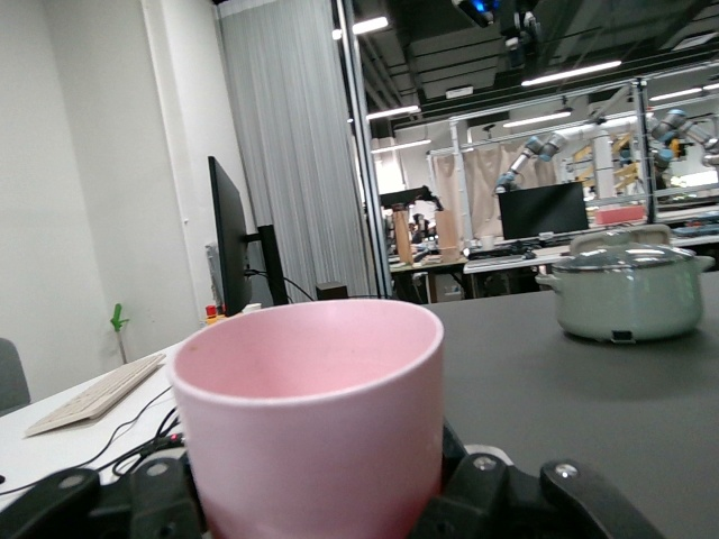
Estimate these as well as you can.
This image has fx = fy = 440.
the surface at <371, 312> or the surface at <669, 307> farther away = The surface at <669, 307>
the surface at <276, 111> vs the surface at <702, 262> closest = The surface at <702, 262>
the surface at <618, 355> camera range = 71.6 centimetres
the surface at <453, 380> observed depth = 72.4 centimetres
